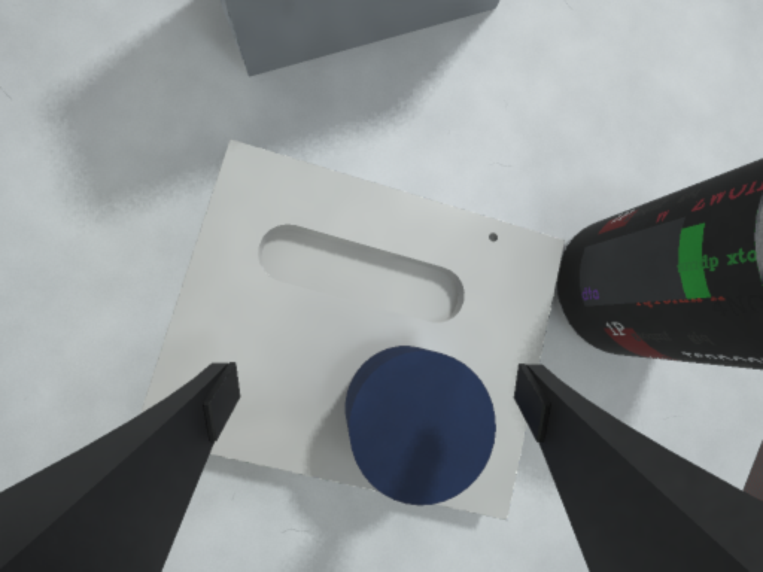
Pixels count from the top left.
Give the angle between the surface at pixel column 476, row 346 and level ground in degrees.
Approximately 0°.

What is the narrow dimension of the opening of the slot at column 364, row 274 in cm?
Approximately 2.6 cm.

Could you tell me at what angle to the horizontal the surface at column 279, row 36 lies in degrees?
Approximately 90°.

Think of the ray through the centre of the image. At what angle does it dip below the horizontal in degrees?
Approximately 81°.

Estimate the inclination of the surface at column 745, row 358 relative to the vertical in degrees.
Approximately 2°.

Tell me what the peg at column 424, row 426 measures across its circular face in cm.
Approximately 5.4 cm.

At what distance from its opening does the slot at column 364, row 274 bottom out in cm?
Approximately 1.0 cm.

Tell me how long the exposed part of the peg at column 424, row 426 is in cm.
Approximately 3.7 cm.

